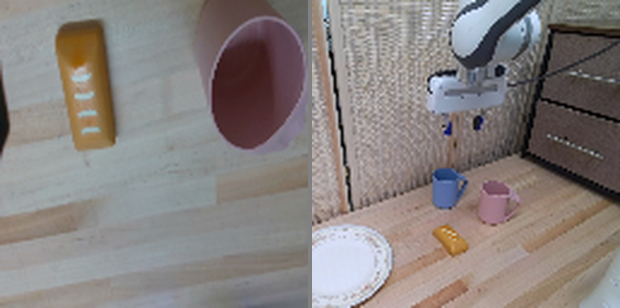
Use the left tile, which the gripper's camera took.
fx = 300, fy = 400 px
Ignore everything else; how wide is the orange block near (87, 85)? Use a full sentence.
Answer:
Measured across, the orange block near (87, 85) comes to 0.046 m.
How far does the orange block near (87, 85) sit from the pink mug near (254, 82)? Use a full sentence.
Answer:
The 3D distance between the pink mug near (254, 82) and the orange block near (87, 85) comes to 0.172 m.
